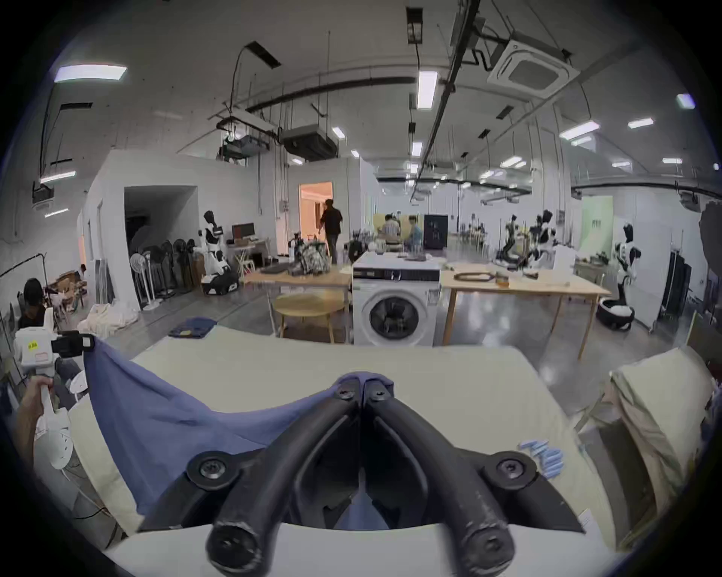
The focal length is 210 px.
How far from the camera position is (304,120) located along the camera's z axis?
5823 mm

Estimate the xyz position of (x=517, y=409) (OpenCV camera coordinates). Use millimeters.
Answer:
(543, 421, 533)

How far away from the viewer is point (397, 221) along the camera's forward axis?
5800 millimetres

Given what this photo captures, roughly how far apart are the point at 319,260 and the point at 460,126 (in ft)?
27.899

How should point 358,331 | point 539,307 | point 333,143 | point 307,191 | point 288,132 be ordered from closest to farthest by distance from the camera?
point 358,331 < point 539,307 < point 288,132 < point 333,143 < point 307,191

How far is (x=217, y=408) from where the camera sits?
575mm

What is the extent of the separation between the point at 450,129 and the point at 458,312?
7.931 m

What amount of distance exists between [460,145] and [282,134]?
6.864 metres

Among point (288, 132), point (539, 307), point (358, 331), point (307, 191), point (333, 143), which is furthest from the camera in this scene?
point (307, 191)

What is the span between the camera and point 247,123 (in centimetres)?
303.0

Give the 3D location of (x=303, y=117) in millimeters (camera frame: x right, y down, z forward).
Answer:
(-1981, -5879, 5608)

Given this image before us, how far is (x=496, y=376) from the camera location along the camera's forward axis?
0.718 metres

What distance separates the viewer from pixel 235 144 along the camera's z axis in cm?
402.7

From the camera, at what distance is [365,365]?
866 millimetres

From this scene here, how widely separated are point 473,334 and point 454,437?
6.441ft

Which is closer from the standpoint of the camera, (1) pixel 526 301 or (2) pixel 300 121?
(1) pixel 526 301

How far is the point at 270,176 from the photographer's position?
5.301 meters

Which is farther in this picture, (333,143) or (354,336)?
(333,143)

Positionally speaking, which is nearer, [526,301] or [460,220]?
[526,301]

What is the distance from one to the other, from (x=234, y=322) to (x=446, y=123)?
894.7 cm

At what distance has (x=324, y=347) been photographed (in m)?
1.011

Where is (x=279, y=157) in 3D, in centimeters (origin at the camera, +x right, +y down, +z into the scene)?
(-243.0, -390.0, 527.7)

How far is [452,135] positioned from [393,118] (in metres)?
2.564
